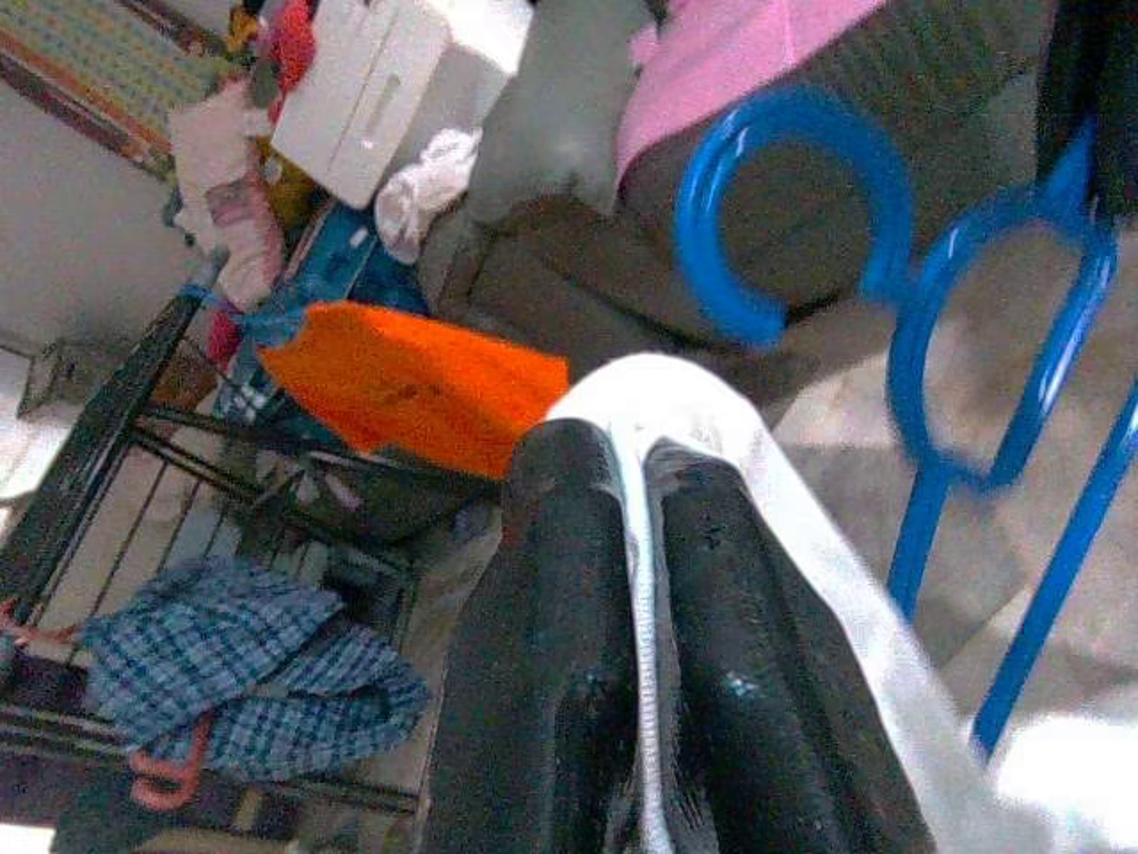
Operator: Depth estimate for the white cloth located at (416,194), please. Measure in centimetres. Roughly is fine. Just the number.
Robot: 102
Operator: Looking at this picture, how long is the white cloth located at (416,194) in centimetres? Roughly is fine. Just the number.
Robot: 21
